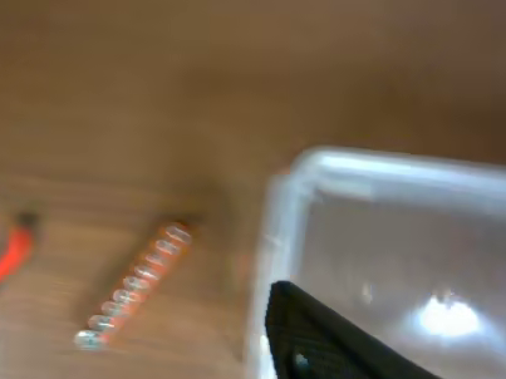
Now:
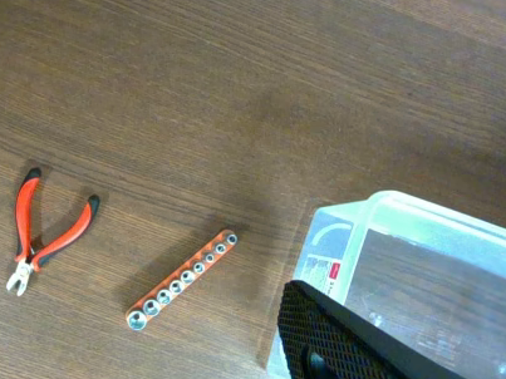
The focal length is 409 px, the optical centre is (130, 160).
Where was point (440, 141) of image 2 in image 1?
[407, 70]
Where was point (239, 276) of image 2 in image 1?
[201, 271]
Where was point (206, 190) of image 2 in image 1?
[146, 183]
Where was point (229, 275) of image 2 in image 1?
[190, 272]
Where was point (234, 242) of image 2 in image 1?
[181, 236]
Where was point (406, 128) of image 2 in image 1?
[364, 65]
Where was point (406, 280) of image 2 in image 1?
[392, 238]
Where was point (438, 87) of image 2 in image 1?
[395, 7]
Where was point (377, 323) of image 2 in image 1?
[365, 292]
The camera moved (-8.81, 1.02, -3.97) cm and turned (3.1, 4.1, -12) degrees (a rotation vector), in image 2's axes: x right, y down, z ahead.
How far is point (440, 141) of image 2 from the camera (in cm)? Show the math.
Same point in image 1: (407, 70)
Lens distortion: small
Without the rotation = (407, 70) rotated by (-3.1, -4.1, 12) degrees = (374, 150)
Disparity in x = 374 − 440 = -66 px
Pixels from centre = 374 − 130 = 244 px
Depth = (focal length × move right − pixels from centre × move ahead) / disparity = (409 × (-8.81) − 244 × (-3.97)) / (-66) = (-3603.29 − (-968.68)) / (-66) = -2634.61 / (-66) = 39.9 cm
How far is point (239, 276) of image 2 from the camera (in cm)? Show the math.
Same point in image 1: (201, 271)
Lens distortion: small
Without the rotation = (201, 271) rotated by (-3.1, -4.1, 12) degrees = (145, 304)
Disparity in x = 145 − 239 = -94 px
Pixels from centre = 145 − 130 = 15 px
Depth = (focal length × move right − pixels from centre × move ahead) / disparity = (409 × (-8.81) − 15 × (-3.97)) / (-94) = (-3603.29 − (-59.55)) / (-94) = -3543.74 / (-94) = 37.7 cm
